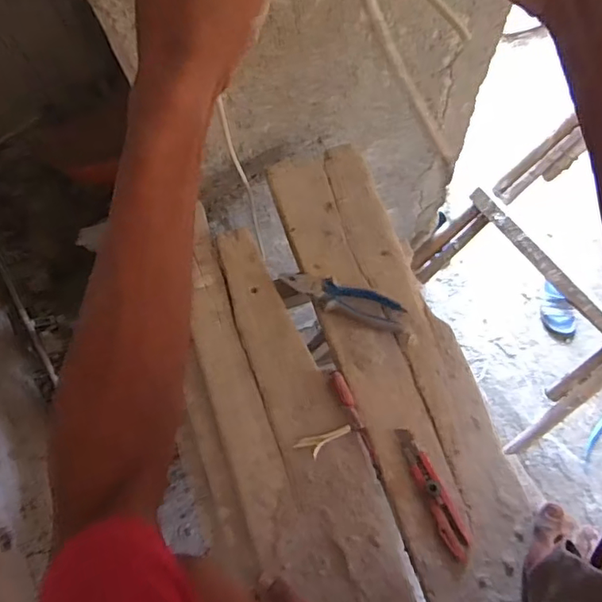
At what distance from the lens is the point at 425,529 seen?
704 millimetres

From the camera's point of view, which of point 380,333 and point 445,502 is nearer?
point 445,502

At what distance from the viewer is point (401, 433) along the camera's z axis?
0.737 m

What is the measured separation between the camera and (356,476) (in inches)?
28.13

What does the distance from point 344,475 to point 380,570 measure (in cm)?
12.4

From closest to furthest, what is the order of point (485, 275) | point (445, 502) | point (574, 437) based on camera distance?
point (445, 502)
point (574, 437)
point (485, 275)

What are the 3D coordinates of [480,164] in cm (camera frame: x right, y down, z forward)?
(53.5, -40.4, 160.5)

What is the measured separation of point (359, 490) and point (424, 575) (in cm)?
13.6

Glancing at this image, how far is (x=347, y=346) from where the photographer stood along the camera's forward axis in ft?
2.583

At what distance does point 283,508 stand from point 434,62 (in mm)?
851

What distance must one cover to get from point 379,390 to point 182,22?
1.989 feet

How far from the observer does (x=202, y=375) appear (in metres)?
0.783

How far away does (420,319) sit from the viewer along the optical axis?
78.1 centimetres

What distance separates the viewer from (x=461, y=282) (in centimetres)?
202.6

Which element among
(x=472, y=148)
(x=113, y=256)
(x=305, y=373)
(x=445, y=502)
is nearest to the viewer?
(x=113, y=256)

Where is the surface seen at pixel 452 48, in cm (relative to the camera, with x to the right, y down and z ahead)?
(28.8, -47.7, 103.8)

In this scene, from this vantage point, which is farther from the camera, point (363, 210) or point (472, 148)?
point (472, 148)

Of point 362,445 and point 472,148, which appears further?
point 472,148

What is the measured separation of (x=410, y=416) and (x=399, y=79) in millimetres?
629

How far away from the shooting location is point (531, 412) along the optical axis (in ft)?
6.129

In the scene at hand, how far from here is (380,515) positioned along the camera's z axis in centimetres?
69.3

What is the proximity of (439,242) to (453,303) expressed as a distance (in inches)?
13.85

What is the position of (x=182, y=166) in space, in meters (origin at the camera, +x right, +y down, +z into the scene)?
(-0.057, -0.065, 0.267)
